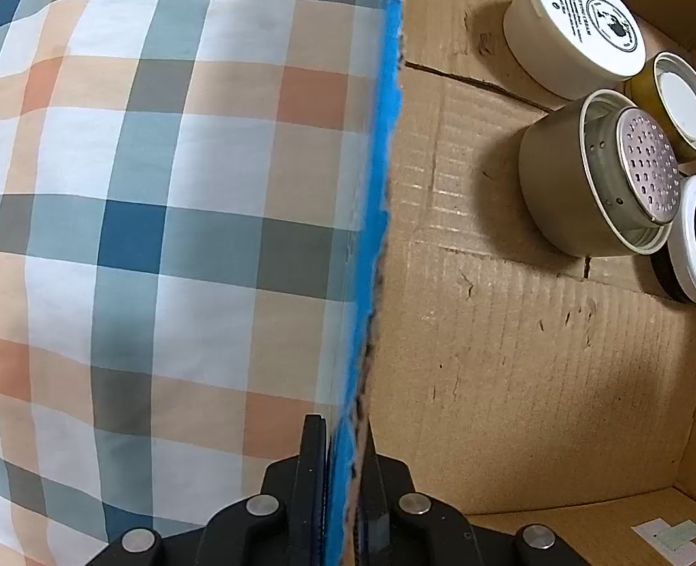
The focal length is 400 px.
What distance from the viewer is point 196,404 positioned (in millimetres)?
161

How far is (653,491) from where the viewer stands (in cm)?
17.6

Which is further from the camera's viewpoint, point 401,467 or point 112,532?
point 112,532

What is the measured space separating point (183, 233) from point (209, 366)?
5.8cm

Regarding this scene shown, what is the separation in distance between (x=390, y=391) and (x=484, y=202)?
0.091 metres

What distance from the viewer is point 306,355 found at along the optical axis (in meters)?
0.166

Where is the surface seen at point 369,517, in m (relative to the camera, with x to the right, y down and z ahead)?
(0.005, 0.048, 0.072)

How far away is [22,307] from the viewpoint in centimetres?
14.9

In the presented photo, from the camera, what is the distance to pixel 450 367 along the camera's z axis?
0.536ft

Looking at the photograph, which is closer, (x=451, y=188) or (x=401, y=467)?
(x=401, y=467)

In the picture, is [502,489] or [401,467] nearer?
[401,467]

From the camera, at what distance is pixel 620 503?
6.62 inches

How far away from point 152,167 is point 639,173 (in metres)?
0.198

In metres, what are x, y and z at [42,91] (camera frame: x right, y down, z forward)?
(-0.157, -0.106, 0.147)

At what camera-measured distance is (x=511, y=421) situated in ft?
0.545

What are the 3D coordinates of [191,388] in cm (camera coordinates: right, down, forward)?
(-6.8, 4.5, 16.1)

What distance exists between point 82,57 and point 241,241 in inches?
5.40

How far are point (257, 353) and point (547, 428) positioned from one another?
14.1 centimetres

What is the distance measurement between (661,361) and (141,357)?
272mm

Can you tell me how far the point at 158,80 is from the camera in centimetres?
15.7

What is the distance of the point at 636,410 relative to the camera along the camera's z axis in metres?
0.173
